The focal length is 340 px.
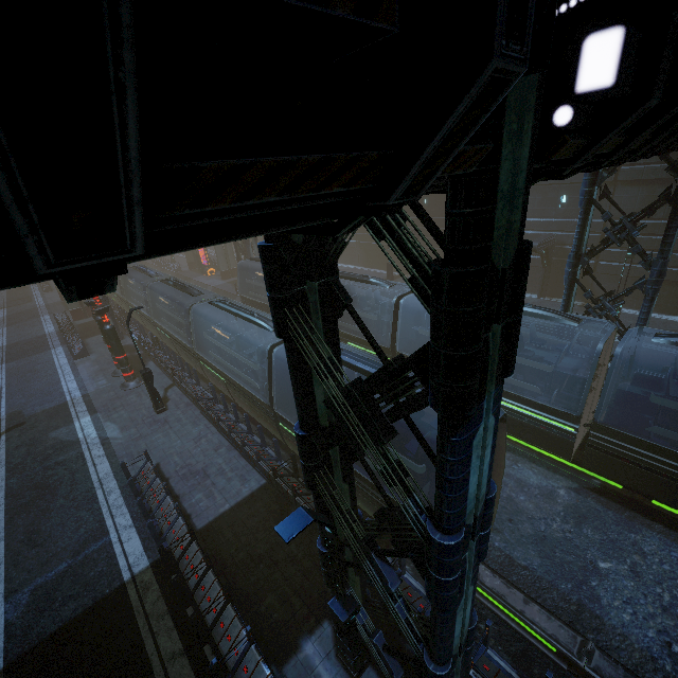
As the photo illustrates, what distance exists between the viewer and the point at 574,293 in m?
14.6

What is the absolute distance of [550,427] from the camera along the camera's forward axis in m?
12.5

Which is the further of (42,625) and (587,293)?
(587,293)

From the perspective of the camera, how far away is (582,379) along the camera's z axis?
533 inches

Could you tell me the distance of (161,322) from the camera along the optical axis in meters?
25.6

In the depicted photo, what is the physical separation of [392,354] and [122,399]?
51.2 ft

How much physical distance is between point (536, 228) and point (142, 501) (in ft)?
97.6

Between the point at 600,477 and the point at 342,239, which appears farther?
the point at 600,477

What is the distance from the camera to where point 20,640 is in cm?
912

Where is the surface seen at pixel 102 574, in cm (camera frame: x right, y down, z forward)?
(-734, 731, 1051)

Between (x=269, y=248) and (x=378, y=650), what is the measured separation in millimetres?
7930

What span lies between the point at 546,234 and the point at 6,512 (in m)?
33.8

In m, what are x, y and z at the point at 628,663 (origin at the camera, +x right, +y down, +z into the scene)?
(7.14, 8.00, 8.35)

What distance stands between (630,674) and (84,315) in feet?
138

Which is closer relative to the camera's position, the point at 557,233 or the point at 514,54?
the point at 514,54

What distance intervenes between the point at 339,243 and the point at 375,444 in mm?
2643

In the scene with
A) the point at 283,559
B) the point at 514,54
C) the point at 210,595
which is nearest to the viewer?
the point at 514,54

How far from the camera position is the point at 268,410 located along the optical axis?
47.5 ft

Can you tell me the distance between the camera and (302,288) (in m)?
4.65

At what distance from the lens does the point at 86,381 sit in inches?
862

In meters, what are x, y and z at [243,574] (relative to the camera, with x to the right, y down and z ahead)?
(-2.85, 7.02, 10.09)

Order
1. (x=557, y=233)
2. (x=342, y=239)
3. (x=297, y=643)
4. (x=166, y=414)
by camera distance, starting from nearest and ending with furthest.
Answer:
(x=342, y=239) → (x=297, y=643) → (x=166, y=414) → (x=557, y=233)

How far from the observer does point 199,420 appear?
1709 cm
